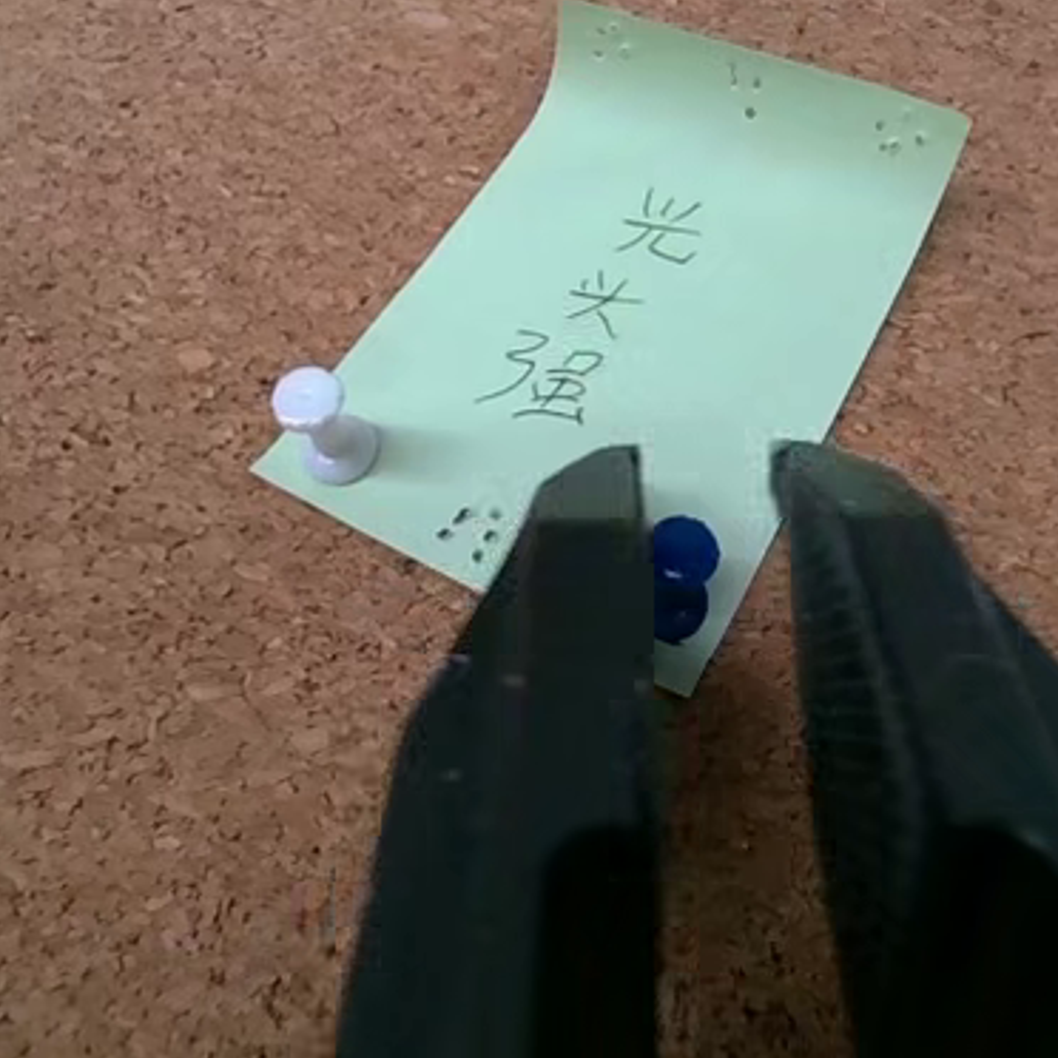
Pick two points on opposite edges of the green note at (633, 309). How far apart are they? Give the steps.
Physical size ≈ 5.1 cm
Endpoints: (458, 219), (838, 414)
Apparent size = sqrt((838 - 458)^2 + (414 - 219)^2) = 427 px
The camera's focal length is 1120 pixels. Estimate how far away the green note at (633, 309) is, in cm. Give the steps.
Distance = focal length * physical size / apparent size = 1120 * 5.1 / 427 = 13.4 cm
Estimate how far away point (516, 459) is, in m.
0.115
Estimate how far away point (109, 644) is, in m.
0.104
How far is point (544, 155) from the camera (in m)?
0.141
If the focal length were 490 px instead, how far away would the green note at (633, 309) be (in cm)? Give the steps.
Distance = focal length * physical size / apparent size = 490 * 5.1 / 427 = 5.9 cm
